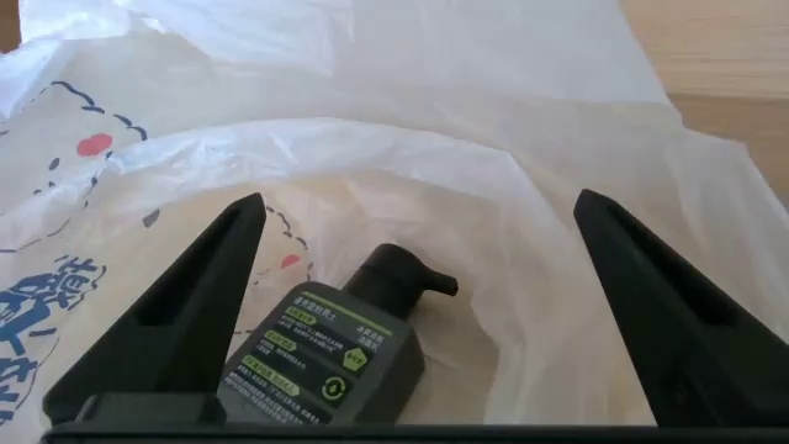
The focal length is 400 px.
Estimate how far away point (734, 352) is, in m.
0.07
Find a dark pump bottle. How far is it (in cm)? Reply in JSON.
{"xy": [324, 368], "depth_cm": 15.4}
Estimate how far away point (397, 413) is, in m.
0.17
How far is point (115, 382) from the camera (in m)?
0.06
